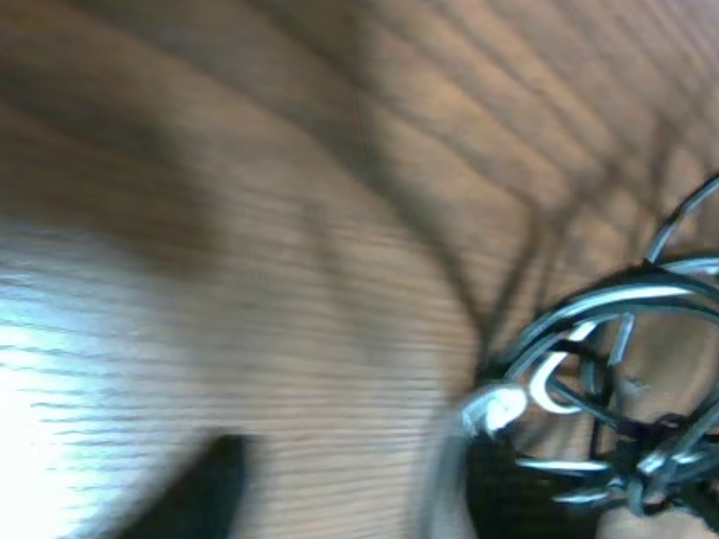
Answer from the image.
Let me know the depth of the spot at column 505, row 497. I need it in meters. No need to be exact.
0.07 m
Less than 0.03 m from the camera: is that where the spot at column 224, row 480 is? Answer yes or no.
no
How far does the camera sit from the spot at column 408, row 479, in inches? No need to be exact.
8 in
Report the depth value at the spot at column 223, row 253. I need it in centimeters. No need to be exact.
12 cm
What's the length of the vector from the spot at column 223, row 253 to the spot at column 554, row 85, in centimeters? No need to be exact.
11 cm
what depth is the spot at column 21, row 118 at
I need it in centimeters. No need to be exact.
9 cm
